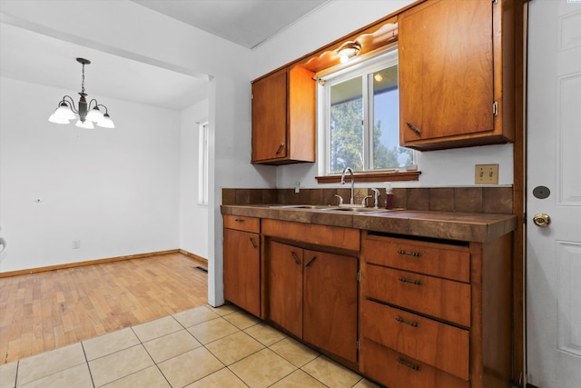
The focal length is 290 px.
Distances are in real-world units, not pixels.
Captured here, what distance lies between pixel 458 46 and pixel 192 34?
2.08m

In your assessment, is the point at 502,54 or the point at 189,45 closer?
the point at 502,54

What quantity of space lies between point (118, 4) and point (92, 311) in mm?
2516

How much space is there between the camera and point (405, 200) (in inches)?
77.0

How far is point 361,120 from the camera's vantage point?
2.36 metres

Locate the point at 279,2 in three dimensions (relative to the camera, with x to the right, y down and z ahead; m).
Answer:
(-0.09, -1.46, 2.20)

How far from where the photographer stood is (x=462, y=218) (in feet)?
4.29

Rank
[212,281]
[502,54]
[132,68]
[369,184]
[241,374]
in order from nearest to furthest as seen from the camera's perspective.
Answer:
[502,54] < [241,374] < [369,184] < [212,281] < [132,68]

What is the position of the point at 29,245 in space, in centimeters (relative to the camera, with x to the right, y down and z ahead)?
(-340, 67, 375)

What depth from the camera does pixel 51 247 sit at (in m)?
3.90

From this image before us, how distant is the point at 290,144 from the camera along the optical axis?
245 centimetres

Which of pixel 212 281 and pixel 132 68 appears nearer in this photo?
pixel 212 281

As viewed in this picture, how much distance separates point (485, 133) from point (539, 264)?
2.42 feet

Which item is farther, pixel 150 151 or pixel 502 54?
pixel 150 151

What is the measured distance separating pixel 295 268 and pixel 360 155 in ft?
3.55

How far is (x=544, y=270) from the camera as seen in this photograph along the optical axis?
1464mm

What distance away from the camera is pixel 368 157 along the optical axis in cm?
230

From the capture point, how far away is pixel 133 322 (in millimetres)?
2328

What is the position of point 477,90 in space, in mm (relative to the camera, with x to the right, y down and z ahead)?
(928, -515, 1431)

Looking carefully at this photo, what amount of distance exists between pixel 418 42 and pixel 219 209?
198 centimetres

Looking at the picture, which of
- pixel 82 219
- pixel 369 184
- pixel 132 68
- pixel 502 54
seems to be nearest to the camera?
pixel 502 54

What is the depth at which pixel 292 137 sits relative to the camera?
247 centimetres

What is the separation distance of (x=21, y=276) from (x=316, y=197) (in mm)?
3874
